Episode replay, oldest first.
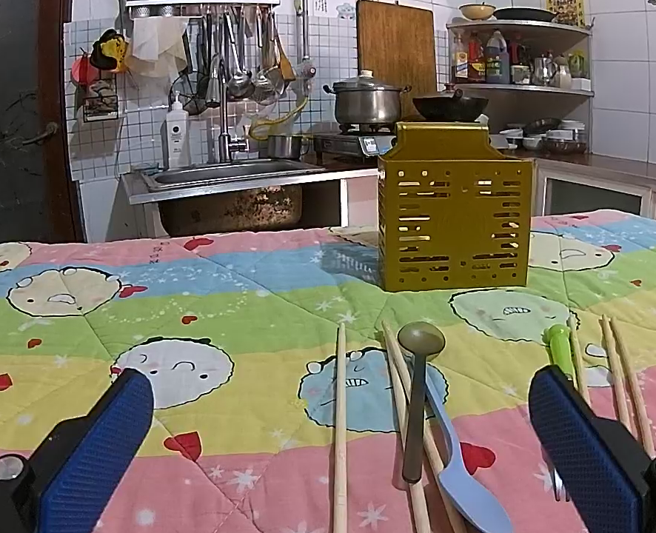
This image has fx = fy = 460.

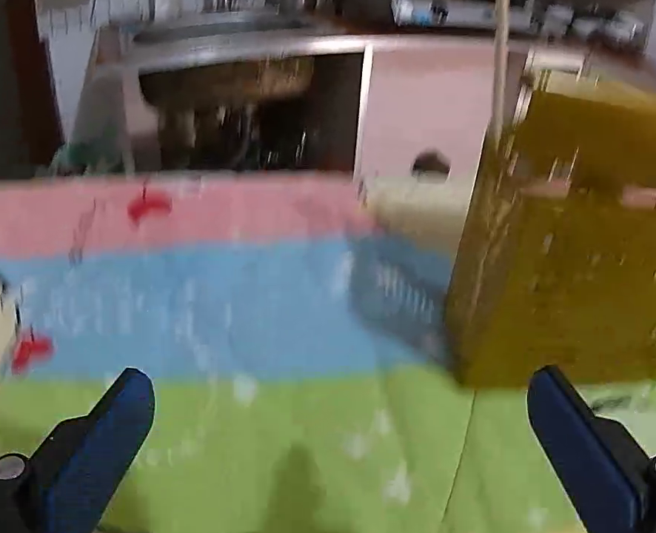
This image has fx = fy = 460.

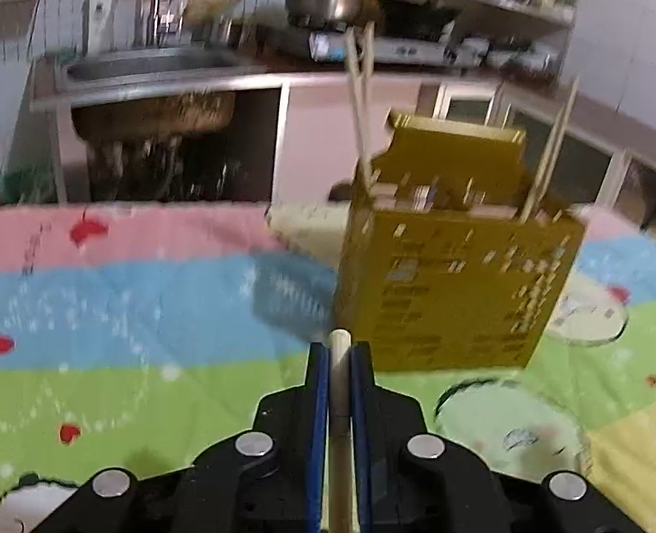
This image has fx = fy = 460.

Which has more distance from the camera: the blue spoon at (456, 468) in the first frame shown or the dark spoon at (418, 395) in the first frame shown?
dark spoon
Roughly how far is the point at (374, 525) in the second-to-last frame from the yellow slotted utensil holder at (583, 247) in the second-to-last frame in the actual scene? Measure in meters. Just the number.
0.157
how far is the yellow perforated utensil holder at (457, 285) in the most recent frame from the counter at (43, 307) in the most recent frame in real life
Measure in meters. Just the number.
0.311
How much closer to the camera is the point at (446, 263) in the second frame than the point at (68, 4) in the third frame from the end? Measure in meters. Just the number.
0.945
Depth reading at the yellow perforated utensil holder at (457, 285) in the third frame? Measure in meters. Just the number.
0.284
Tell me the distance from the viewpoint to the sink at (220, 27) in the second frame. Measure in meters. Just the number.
1.014
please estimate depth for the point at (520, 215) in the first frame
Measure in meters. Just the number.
0.429
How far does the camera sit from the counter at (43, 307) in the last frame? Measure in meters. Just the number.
0.313
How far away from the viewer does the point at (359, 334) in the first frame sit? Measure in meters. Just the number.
0.366
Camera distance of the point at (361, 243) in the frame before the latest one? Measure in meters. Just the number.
0.334
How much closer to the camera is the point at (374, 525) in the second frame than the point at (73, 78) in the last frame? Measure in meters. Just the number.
0.717
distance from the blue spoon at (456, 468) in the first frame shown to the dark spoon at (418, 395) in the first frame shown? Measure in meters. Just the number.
0.070
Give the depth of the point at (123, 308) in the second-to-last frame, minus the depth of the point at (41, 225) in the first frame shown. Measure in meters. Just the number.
-1.220
